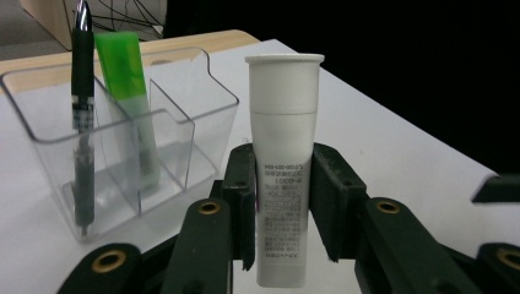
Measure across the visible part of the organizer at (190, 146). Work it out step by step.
Real span: about 13.1 cm
Edge pixels: (40, 161), (216, 80)
Apparent span = sqrt((216 - 40)^2 + (161 - 80)^2) = 194 px
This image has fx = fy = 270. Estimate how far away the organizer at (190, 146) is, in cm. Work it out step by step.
Distance = focal length * real span / apparent span = 270 * 13.1 / 194 = 18.2 cm
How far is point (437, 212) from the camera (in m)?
0.311
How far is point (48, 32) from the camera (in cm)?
159.3
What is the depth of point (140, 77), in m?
0.180
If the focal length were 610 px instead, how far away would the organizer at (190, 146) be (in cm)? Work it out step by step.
Distance = focal length * real span / apparent span = 610 * 13.1 / 194 = 41.2 cm
